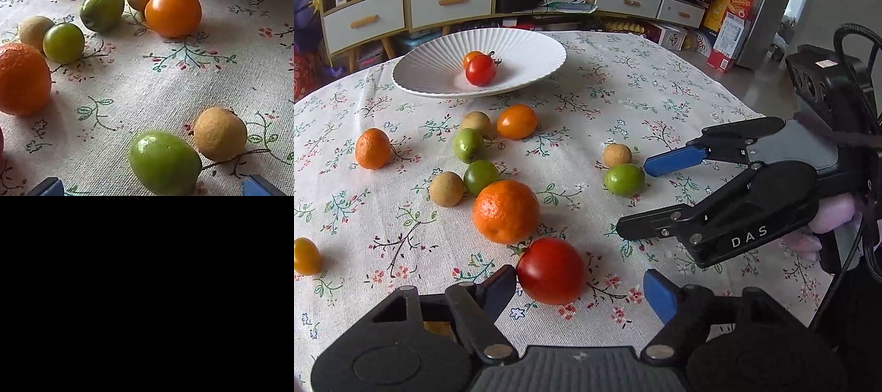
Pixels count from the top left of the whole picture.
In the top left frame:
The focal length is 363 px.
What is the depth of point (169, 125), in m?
0.186
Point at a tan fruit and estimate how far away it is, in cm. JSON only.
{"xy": [220, 134], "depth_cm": 15.9}
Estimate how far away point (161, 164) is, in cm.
14.9
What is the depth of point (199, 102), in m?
0.195
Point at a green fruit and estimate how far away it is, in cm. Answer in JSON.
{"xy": [165, 164], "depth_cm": 14.9}
